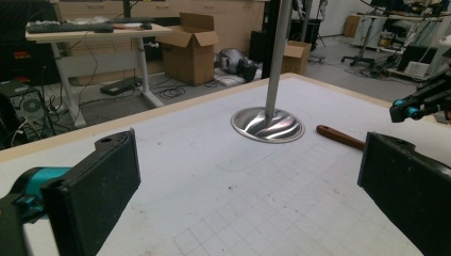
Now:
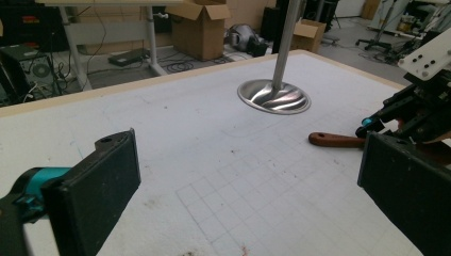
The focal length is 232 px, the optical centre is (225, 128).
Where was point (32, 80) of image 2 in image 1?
[22, 115]
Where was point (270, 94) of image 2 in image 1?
[263, 122]
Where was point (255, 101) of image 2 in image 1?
[249, 131]
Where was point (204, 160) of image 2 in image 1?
[202, 200]
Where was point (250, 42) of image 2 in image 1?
[240, 64]
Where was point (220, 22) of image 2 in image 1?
[210, 48]
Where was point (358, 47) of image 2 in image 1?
[344, 63]
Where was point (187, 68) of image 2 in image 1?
[180, 94]
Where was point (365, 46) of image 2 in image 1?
[350, 62]
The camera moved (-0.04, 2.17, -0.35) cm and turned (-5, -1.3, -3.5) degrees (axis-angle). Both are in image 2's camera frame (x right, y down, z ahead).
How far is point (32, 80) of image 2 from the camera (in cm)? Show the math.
Match in image 1: (22, 115)
Lens distortion: small
With the camera's turn undone = (22, 115) rotated by (5, 1.3, 3.5) degrees = (31, 83)
Parallax in y = 83 - 80 = 3 px, too small to triangulate
Depth ≈ 133.4 cm
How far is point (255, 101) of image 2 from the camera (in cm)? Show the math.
Match in image 1: (249, 131)
Lens distortion: small
With the camera's turn undone = (249, 131) rotated by (5, 1.3, 3.5) degrees = (255, 112)
Parallax in y = 112 - 101 = 11 px
Pixels from centre = 112 - 128 = -16 px
Depth = (focal length * move down - pixels from centre * move ahead) / parallax = (232 * 2.17 - (-16) * (-0.35)) / 11 = (503.44 - 5.6) / 11 = 497.84 / 11 = 45.3 cm
